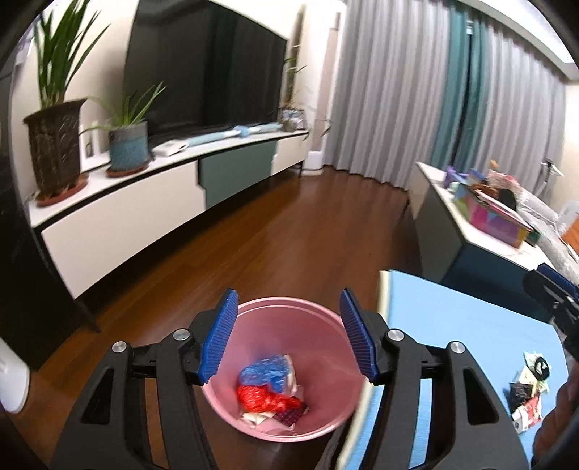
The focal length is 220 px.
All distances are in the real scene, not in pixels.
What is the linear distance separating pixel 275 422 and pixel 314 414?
0.095m

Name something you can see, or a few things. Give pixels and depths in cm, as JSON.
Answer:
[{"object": "bin", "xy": [326, 322], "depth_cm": 37.0}, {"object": "mat", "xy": [470, 325], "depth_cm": 30.5}]

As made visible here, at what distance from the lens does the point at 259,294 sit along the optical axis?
29.41 inches

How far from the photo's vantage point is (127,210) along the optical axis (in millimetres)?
486

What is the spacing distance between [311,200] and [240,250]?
70.8 centimetres

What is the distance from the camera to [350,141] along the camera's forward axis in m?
2.076

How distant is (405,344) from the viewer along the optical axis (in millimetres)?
67

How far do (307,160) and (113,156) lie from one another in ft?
5.208

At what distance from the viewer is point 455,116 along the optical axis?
4.801ft

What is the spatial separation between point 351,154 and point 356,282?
1.693 metres

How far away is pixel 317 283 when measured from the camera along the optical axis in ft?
2.720

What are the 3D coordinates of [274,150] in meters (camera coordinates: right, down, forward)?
(-0.087, -0.483, 1.199)

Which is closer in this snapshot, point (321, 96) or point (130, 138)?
point (130, 138)

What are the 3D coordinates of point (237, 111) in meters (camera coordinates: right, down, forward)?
(-0.272, -0.649, 1.010)

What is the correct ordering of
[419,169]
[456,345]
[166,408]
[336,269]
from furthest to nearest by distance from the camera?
[419,169]
[336,269]
[456,345]
[166,408]

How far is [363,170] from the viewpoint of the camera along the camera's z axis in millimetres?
2176

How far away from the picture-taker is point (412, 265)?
1006mm

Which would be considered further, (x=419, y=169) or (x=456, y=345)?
(x=419, y=169)
